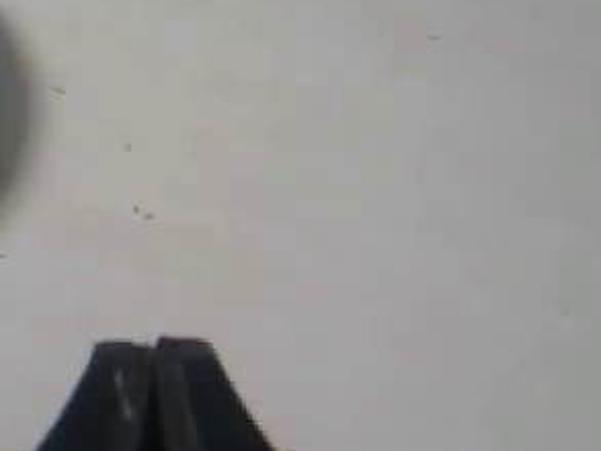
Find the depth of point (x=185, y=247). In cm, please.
It's about 38.3 centimeters away.
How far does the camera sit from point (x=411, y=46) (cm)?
The camera is 47.3 centimeters from point (x=411, y=46).
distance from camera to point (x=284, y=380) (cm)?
I'd say 36.1 centimeters.
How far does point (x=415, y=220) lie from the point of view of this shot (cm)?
Around 41.6 centimeters.
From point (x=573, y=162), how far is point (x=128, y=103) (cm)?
They're about 19.2 centimeters apart.
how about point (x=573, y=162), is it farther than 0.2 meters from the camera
Yes.
